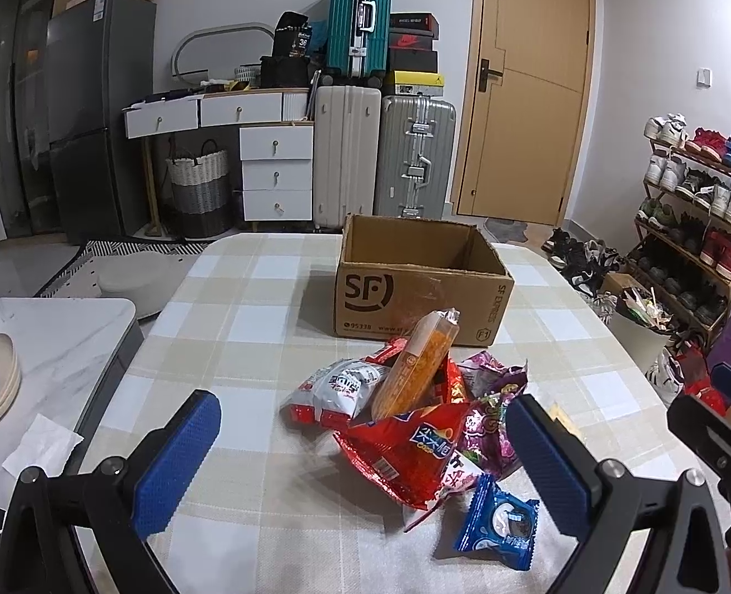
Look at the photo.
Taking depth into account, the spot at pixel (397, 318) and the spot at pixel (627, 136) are 245 centimetres apart.
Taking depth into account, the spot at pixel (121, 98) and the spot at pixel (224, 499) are 203 centimetres apart.
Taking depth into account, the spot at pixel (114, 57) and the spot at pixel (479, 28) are 217 centimetres apart.
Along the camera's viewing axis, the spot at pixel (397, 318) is 41 centimetres out.
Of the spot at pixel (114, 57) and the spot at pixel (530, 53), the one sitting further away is the spot at pixel (530, 53).
